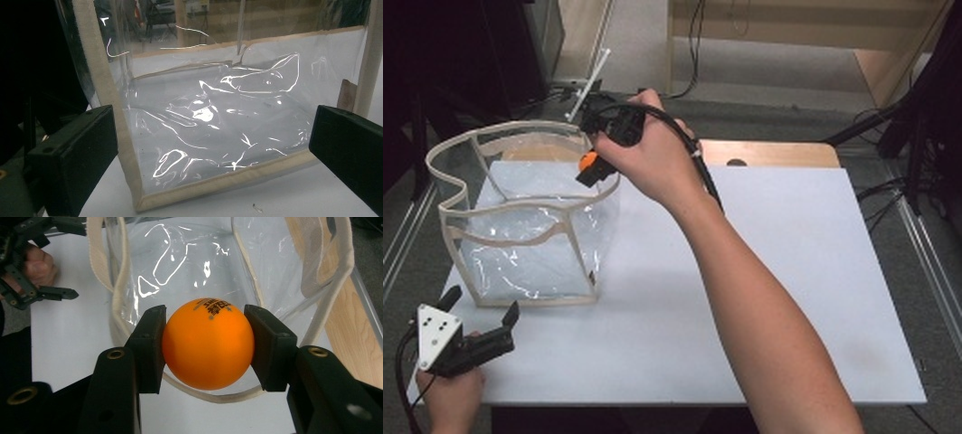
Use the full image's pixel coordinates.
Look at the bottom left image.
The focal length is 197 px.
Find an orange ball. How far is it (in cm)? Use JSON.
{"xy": [207, 343], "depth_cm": 8.1}
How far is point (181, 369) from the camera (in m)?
0.086
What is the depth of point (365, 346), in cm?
35.0
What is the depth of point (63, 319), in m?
0.340
